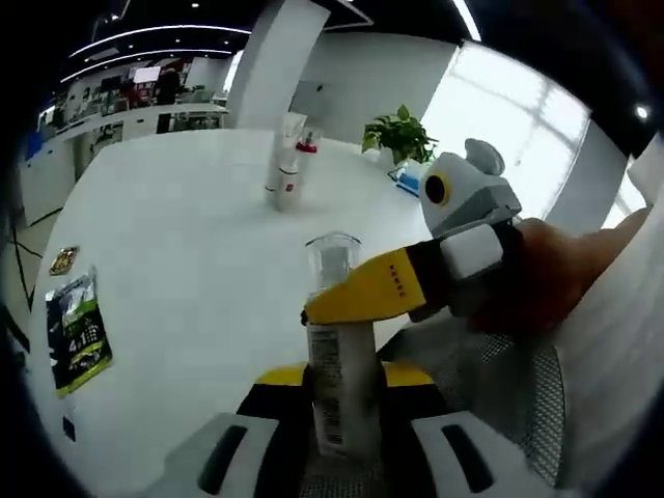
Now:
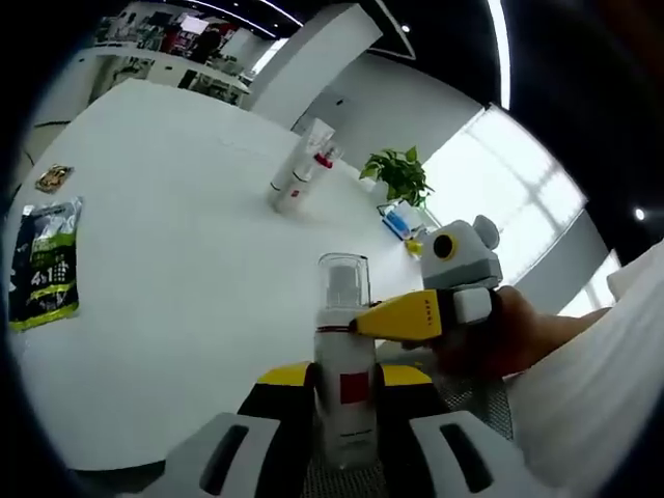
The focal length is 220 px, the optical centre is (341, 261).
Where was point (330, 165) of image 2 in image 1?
[315, 149]
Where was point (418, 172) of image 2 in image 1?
[416, 128]
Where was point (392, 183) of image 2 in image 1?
[394, 146]
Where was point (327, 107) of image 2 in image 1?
[308, 96]
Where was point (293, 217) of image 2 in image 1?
[296, 211]
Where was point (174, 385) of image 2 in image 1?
[206, 401]
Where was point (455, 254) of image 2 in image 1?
[451, 194]
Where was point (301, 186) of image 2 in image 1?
[293, 179]
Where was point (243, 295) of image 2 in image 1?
[258, 301]
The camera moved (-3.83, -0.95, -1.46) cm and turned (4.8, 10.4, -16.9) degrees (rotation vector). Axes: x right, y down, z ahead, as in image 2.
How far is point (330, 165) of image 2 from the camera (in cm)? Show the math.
Match in image 1: (315, 149)
Lens distortion: too large to triangulate
Depth by eye ~ 40.7 cm
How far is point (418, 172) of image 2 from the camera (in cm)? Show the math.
Match in image 1: (416, 128)
Lens distortion: too large to triangulate
Depth by eye ~ 108.8 cm
